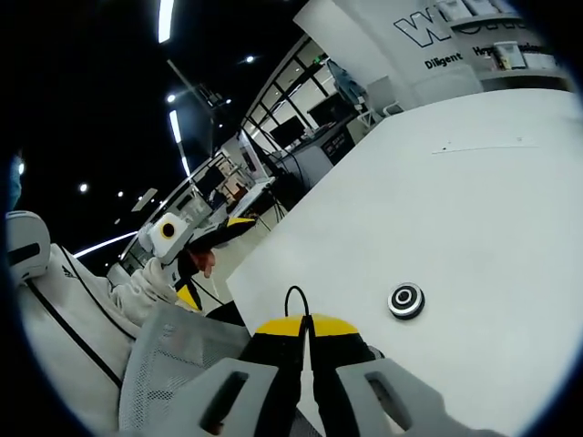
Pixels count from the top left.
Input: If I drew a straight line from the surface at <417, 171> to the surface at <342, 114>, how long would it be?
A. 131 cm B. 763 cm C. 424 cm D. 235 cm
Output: D
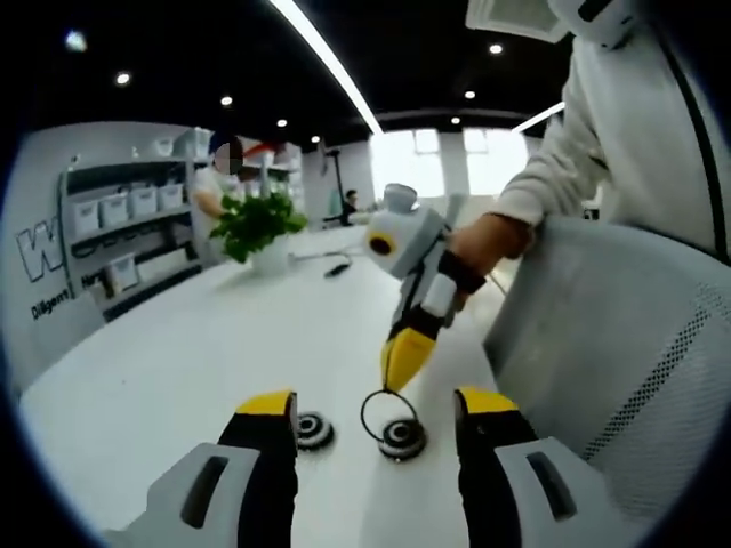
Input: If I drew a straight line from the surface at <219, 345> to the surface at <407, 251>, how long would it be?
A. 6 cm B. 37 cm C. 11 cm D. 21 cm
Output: B
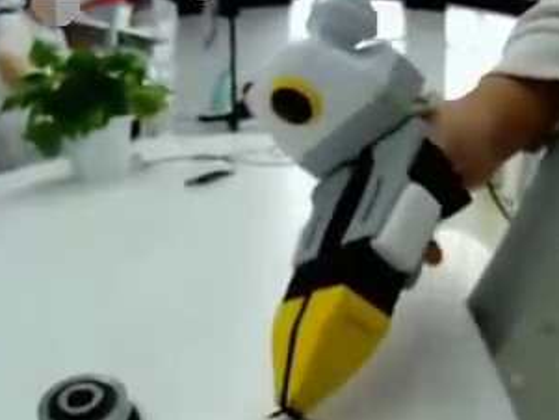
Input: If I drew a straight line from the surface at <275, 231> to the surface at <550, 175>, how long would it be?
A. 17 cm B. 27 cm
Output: B
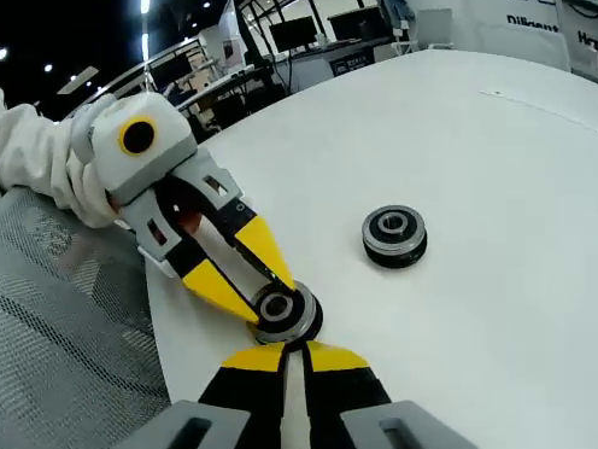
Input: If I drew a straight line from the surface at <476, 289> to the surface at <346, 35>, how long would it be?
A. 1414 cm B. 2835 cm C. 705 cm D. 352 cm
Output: D
